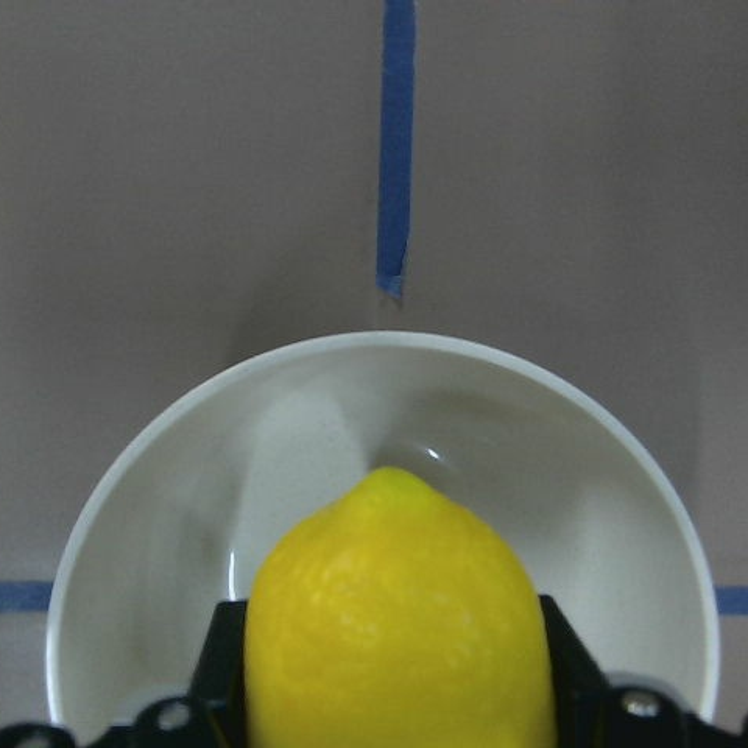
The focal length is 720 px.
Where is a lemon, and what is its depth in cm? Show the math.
Pixel: (396, 622)
Endpoints: (248, 607), (539, 607)
Apparent span = 539 - 248 = 291 px
Physical span ≈ 5.9 cm
Distance from the camera = focal length * physical span / apparent span = 720 * 5.9 / 291 = 14.6 cm
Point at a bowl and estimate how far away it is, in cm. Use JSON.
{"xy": [265, 443], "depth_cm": 21.7}
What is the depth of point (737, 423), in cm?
23.0
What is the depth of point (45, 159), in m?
0.221
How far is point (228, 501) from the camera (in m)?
0.219
